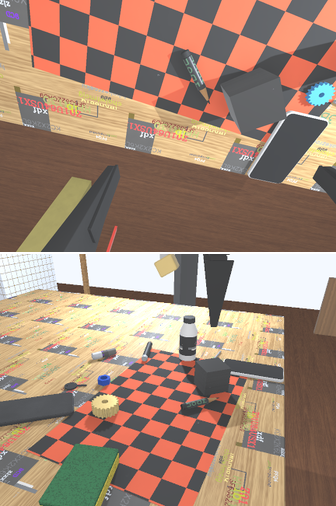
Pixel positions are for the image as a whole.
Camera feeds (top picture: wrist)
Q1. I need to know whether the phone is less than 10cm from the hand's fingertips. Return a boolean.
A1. false

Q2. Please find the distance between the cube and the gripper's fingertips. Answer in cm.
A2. 14.8

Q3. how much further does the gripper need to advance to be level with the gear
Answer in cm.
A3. 17.1

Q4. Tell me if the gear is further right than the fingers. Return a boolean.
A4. true

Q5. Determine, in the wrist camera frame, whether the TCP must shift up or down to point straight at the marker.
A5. up

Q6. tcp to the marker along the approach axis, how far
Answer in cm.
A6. 17.4

